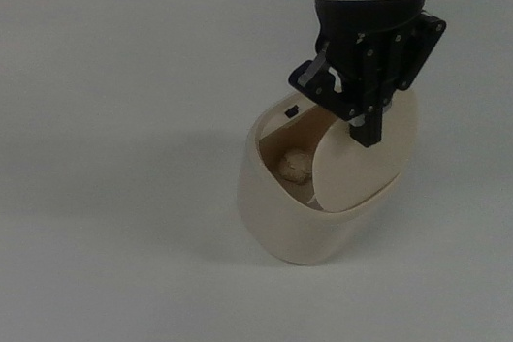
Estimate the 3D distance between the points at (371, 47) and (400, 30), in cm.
3.4
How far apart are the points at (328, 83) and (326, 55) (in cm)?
2.2
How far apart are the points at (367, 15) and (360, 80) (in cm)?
6.9
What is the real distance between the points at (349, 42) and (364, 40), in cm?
1.3
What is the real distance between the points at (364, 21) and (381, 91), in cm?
9.1
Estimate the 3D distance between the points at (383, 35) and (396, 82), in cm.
5.5
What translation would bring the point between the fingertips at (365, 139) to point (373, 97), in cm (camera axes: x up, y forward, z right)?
3.0, -3.6, -0.3
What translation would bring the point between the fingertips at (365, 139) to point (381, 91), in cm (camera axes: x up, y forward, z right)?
3.3, -4.4, 0.0
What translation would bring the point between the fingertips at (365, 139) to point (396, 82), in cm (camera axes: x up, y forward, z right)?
4.1, -3.7, 1.4
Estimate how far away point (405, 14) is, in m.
0.58
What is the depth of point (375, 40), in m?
0.62
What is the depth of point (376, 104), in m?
0.67
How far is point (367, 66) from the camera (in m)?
0.62
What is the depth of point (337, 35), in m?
0.60
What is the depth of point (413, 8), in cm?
58.5
